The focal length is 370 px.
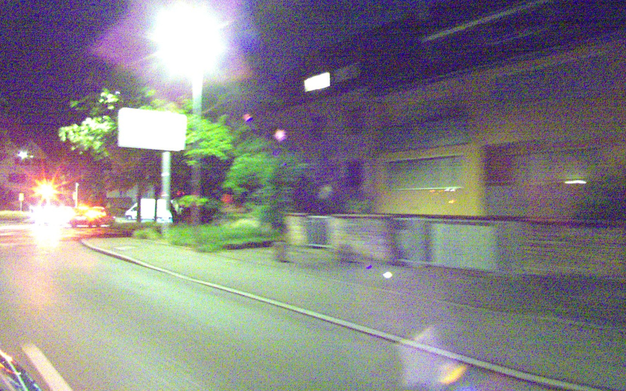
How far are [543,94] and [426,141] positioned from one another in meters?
4.26

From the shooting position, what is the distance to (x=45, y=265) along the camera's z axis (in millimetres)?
8268

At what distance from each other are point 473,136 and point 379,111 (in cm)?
464

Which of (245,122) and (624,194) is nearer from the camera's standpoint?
(624,194)

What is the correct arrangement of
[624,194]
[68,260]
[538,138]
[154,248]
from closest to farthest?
[624,194]
[68,260]
[154,248]
[538,138]

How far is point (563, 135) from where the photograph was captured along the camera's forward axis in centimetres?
1229

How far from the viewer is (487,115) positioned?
1370cm

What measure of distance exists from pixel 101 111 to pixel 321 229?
628 inches

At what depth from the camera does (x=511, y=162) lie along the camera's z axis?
14.3 m

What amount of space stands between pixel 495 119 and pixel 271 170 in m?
8.43

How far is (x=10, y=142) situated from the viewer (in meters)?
27.0

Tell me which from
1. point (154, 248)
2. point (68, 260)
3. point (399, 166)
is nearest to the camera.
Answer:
point (68, 260)

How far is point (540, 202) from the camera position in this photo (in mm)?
12495

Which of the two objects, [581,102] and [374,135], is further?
[374,135]

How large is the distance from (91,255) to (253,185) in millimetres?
5895

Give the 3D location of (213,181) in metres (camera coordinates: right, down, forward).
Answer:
(-4.20, -0.60, 15.28)

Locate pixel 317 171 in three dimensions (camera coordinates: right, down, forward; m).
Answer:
(0.20, -1.01, 16.15)

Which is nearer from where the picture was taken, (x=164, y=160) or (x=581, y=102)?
(x=581, y=102)

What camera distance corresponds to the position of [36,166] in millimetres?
62617

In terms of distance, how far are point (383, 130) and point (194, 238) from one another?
31.9 ft

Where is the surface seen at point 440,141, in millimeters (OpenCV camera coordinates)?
(5103, -2096, 14714)

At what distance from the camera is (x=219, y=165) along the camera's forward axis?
15.1 meters

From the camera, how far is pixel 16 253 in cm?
1028
